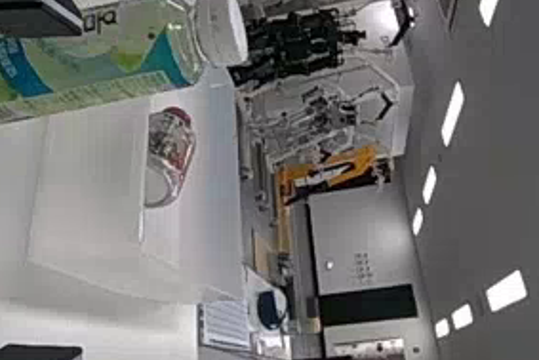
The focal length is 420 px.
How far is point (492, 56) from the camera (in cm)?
415.6
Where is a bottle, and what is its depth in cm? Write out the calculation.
Pixel: (151, 42)
Edge pixels: (84, 23), (100, 104)
Span in pixels = √((100 − 84)² + (104 − 23)²) = 83 px
Physical span ≈ 4.3 cm
Distance from the camera = focal length × physical span / span in pixels = 420 × 4.3 / 83 = 21.8 cm
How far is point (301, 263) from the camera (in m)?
8.141
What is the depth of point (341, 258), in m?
8.077
